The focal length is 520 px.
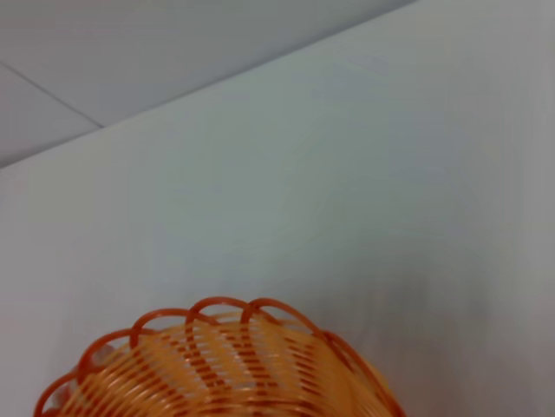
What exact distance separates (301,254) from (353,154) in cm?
6.8

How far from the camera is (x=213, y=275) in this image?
1.129 ft

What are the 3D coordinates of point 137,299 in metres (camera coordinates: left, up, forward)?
(0.105, -0.065, 0.382)

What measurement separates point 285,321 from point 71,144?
379mm

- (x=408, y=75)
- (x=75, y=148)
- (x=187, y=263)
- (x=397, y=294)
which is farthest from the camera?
(x=75, y=148)

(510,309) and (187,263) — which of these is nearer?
(510,309)

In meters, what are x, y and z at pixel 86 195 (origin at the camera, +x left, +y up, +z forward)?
(0.185, 0.013, 0.496)

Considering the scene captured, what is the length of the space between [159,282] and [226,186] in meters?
0.084

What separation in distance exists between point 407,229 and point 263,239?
0.098m

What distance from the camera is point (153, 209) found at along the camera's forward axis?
41.9cm

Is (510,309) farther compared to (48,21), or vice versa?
(48,21)

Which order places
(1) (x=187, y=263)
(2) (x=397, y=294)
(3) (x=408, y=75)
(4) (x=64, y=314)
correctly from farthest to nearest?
(4) (x=64, y=314)
(1) (x=187, y=263)
(3) (x=408, y=75)
(2) (x=397, y=294)

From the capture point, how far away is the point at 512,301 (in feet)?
0.738

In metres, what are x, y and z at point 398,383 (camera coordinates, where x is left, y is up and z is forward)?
(-0.052, -0.079, 0.240)

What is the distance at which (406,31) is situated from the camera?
0.332 m

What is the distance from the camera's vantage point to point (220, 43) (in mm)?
396

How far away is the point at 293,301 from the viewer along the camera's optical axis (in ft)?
0.968

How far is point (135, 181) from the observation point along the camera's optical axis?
1.489 ft

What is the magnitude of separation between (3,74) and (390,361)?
423mm

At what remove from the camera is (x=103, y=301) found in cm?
40.6

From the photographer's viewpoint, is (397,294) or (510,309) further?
(397,294)

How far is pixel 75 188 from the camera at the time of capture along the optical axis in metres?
0.515
